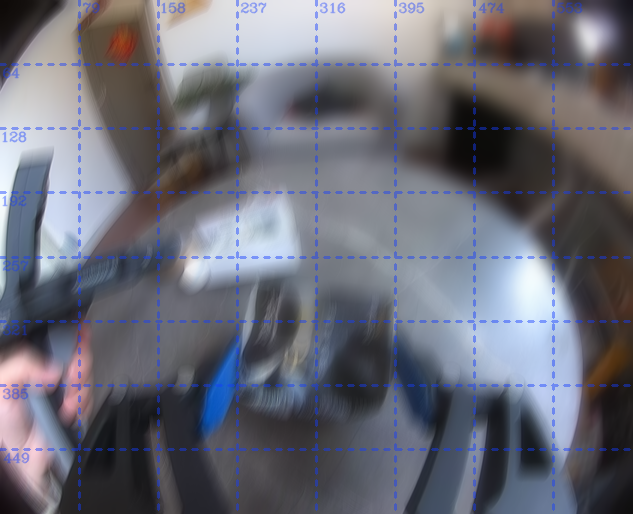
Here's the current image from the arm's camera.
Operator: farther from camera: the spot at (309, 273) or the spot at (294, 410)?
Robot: The spot at (309, 273).
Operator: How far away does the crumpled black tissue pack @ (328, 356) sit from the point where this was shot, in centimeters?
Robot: 9.7 cm.
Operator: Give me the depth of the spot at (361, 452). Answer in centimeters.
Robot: 9.7 cm.
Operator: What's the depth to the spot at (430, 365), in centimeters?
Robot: 8.1 cm.
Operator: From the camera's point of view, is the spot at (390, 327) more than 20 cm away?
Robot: No.
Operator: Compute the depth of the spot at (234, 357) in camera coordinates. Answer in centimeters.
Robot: 9.4 cm.
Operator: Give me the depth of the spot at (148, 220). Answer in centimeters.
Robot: 136.6 cm.
